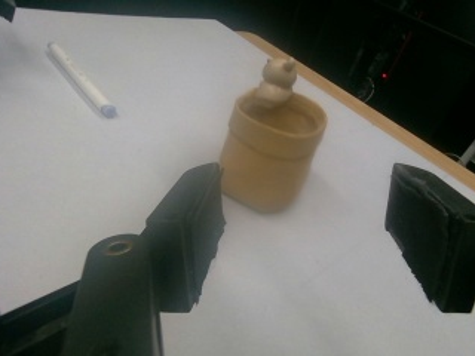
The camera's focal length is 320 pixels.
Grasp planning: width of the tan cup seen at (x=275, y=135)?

Around 62 mm.

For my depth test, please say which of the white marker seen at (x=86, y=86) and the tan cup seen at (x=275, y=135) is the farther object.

The white marker.

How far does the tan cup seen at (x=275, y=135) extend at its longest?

Around 88 mm.

